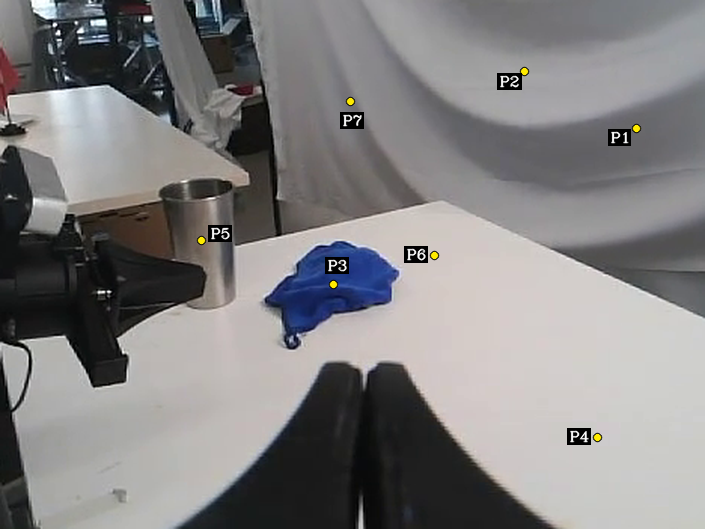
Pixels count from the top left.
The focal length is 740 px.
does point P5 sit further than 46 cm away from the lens Yes
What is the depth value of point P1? From the viewpoint of this photo, point P1 is 143.3 cm away.
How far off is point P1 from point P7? Measured point to point, point P7 and point P1 are 93.9 cm apart.
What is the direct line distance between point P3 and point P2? The direct distance between point P3 and point P2 works out to 92.9 cm.
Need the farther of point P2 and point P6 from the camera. Of point P2 and point P6, the one sitting further away is point P2.
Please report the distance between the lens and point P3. The camera sees point P3 at a depth of 88.5 cm.
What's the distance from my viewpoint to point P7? In camera coordinates, point P7 has a depth of 216.1 cm.
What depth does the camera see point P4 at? Seen from the camera, point P4 lies at a depth of 66.0 cm.
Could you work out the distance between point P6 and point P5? Going straight from point P6 to point P5 covers 35.5 cm.
